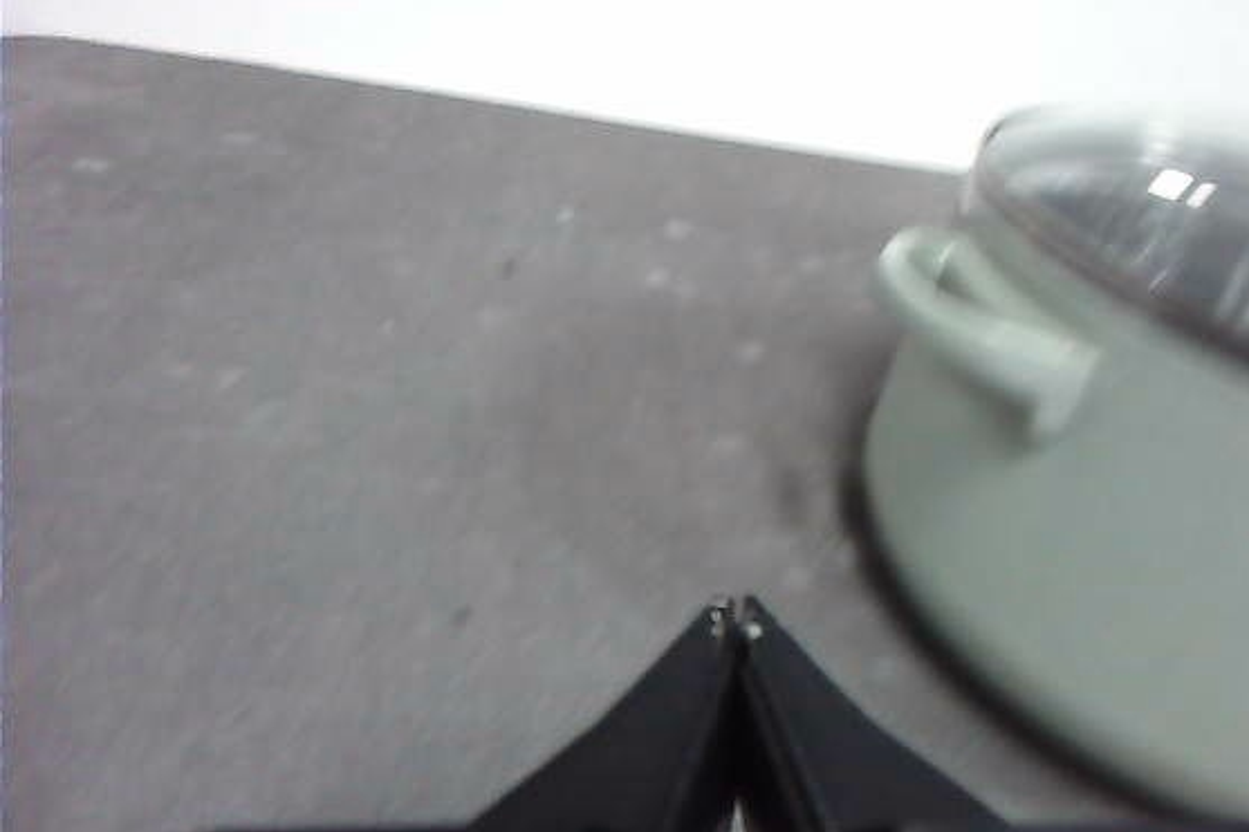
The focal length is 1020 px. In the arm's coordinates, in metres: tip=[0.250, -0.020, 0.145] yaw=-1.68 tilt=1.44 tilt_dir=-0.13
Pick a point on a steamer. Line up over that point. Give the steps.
Steamer: at (1167, 537)
Going straight down, the gripper lands: below the picture
Offset right in the picture ~ 0.114 m
Offset up in the picture ~ 0.101 m
Picture right, in the arm's axes = (cos(yaw), sin(yaw)) = (cos(-1.68), sin(-1.68)) = (-0.109, -0.994)
Picture up, in the arm's axes = (-sin(yaw), cos(yaw)) = (0.994, -0.109)
Move = offset right * picture right + offset up * picture up = 0.114 * (-0.109, -0.994) + 0.101 * (0.994, -0.109) = (0.088, -0.124) m
Goal = tip + move = (0.250, -0.020) + (0.088, -0.124) = (0.338, -0.144) m
Length of the move = sqrt(0.088**2 + (-0.124)**2) = 0.152 m
Lined up to begin with (within 0.02 m)? 0.152 >= 0.02, so no
